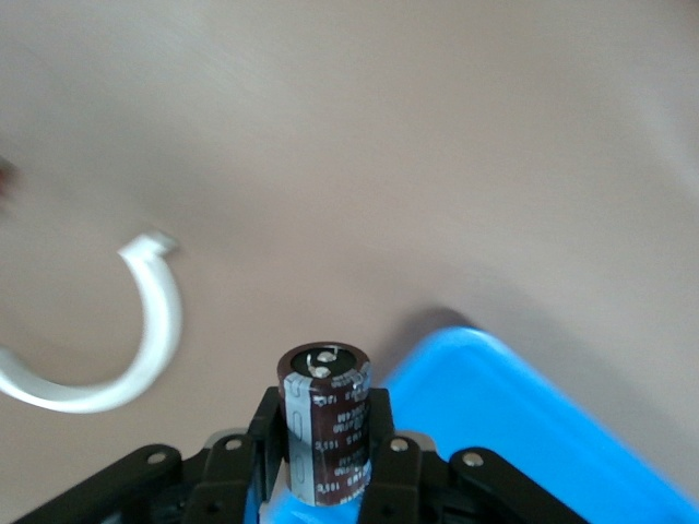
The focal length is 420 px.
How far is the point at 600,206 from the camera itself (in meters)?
0.328

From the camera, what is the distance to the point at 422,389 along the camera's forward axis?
356mm

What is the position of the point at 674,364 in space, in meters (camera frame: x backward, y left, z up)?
(-0.356, -0.273, -0.083)

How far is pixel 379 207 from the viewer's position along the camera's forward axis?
0.328 meters

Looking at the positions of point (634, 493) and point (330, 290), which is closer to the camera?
point (330, 290)

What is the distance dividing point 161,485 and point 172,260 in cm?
25.9

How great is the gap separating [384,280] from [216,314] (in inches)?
5.51

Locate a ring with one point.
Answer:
(163, 317)

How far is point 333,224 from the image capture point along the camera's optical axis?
33.1cm

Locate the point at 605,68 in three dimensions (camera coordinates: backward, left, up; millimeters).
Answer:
(-308, -186, 146)

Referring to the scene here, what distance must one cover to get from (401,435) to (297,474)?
3.8cm

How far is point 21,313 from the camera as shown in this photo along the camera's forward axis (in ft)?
1.134

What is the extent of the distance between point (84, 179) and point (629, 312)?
1.469 feet

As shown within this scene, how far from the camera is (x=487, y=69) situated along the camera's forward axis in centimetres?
30.8

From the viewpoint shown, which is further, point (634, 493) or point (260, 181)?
point (634, 493)

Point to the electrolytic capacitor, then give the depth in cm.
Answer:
[324,421], 12.6 cm

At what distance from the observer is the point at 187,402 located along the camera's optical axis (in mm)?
361

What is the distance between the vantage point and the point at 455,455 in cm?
11.2
